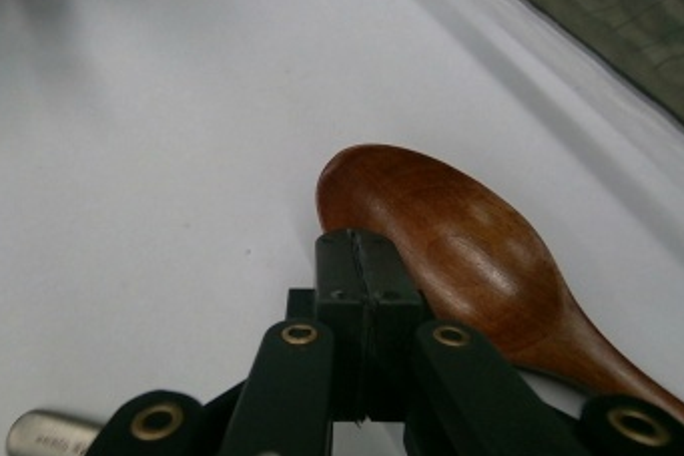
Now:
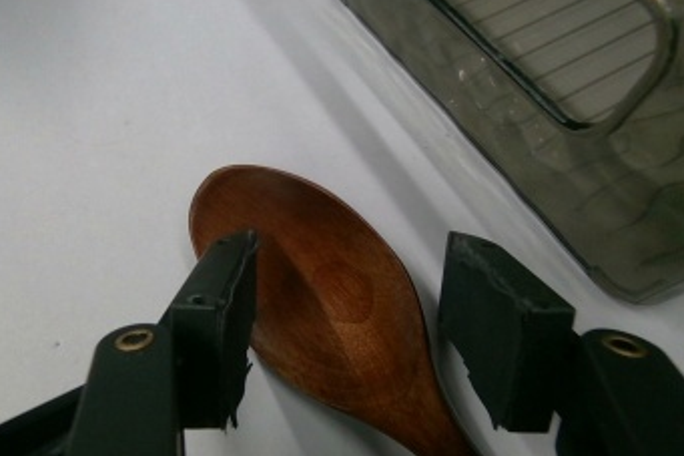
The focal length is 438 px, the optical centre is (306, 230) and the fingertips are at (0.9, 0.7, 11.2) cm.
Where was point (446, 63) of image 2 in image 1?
[601, 7]
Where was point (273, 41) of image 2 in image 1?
[415, 0]
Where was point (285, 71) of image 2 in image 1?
[430, 25]
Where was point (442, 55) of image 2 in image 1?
[596, 0]
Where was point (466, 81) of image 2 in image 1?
[624, 23]
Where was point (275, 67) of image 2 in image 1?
[420, 22]
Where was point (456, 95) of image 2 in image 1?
[607, 38]
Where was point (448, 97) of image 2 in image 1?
[597, 41]
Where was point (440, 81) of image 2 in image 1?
[589, 26]
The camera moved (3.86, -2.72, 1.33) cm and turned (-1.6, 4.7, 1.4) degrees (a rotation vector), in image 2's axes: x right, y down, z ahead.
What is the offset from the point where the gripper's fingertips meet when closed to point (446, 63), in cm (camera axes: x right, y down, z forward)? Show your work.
Match in image 1: (601, 7)
Lens distortion: small
Without the rotation = (601, 7) rotated by (1.6, -4.7, -1.4) degrees = (550, -4)
Parallax in x = 550 - 446 = 104 px
Pixels from centre = 550 - 306 = 244 px
Depth = (focal length × move right - pixels from centre × move ahead) / parallax = (438 × 3.86 - 244 × 1.33) / 104 = (1690.68 - 324.52) / 104 = 1366.16 / 104 = 13.1 cm
Right of the camera = (x - centre x) × depth / focal length = (446 - 306) × 13.1 / 438 = 4.2 cm
Down from the camera = (y - centre y) × depth / focal length = (63 - 230) × 13.1 / 438 = -5.0 cm
From the fingertips = (right, down, depth) - fingertips = (4.2, -5.0, 13.1) - (0.9, 0.7, 11.2) = (3.3, -5.7, 1.9) cm
Would closing now pinch that exact spot? no
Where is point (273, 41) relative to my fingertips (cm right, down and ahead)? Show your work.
Match in image 1: (415, 0)
Lens distortion: small
Without the rotation = (415, 0) rotated by (1.6, -4.7, -1.4) degrees = (373, -14)
Parallax in x = 373 - 273 = 100 px
Pixels from centre = 373 - 306 = 67 px
Depth = (focal length × move right - pixels from centre × move ahead) / parallax = (438 × 3.86 - 67 × 1.33) / 100 = (1690.68 - 89.11) / 100 = 1601.57 / 100 = 16.0 cm
Right of the camera = (x - centre x) × depth / focal length = (273 - 306) × 16.0 / 438 = -1.2 cm
Down from the camera = (y - centre y) × depth / focal length = (41 - 230) × 16.0 / 438 = -6.9 cm
From the fingertips = (right, down, depth) - fingertips = (-1.2, -6.9, 16.0) - (0.9, 0.7, 11.2) = (-2.1, -7.6, 4.8) cm
Would closing now pinch that exact spot? no
